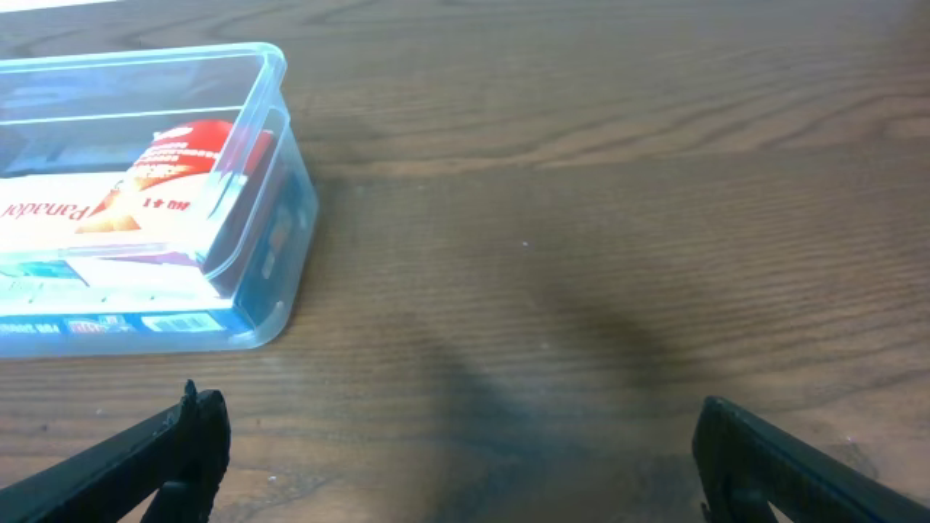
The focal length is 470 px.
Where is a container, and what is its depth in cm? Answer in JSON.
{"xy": [176, 284], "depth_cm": 21.3}
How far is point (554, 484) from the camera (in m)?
0.190
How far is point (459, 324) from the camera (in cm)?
24.0
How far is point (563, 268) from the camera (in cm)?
25.5
